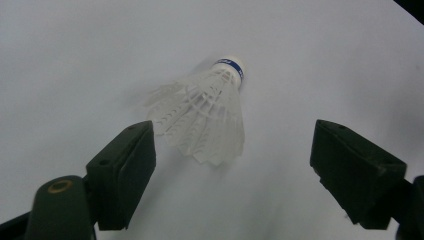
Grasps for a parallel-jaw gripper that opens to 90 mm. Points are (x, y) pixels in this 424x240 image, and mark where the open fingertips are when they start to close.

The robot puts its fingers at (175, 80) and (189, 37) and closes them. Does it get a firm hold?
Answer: No

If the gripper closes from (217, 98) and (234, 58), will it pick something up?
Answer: Yes

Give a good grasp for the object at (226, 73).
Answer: [[219, 114], [231, 46]]

